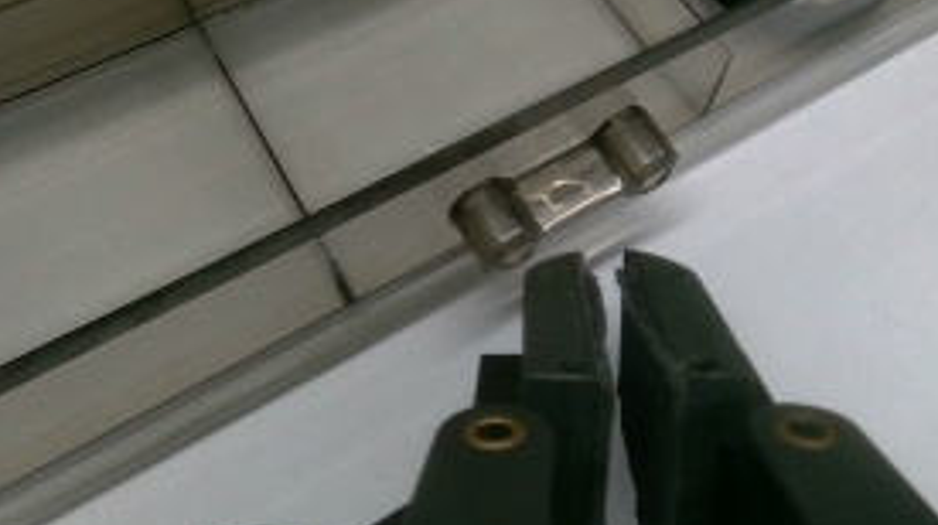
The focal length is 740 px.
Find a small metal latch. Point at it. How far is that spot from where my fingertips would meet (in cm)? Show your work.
Where the fingertips would meet: pixel (589, 322), depth ≈ 11.4 cm
Small metal latch: pixel (619, 161), depth ≈ 11.3 cm
Forward = object depth − fingertip depth = 11.3 − 11.4 = -0.1 cm
Right of the fingertips ≈ 0.5 cm
Down from the fingertips ≈ -2.4 cm
Total distance = √(forward² + right² + down²) = √((-0.1)² + 0.5² + (-2.4)²) = 2.5 cm
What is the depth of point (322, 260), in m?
0.100
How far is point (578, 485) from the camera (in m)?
0.074
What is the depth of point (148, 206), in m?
0.128
